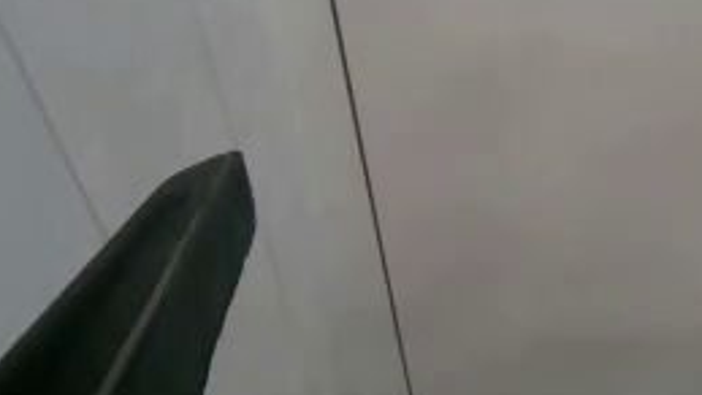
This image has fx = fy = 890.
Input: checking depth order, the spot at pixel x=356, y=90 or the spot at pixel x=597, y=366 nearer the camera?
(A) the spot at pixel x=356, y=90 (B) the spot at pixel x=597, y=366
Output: A
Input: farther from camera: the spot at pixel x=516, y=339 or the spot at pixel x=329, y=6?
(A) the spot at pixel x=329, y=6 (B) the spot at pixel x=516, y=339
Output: B
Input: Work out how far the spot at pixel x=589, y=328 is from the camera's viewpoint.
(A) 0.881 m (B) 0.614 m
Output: B
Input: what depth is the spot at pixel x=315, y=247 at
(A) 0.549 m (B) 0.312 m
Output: A
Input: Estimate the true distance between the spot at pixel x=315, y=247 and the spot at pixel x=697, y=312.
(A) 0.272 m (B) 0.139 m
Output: A
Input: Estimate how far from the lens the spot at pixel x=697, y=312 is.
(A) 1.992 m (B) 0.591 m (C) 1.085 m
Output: B
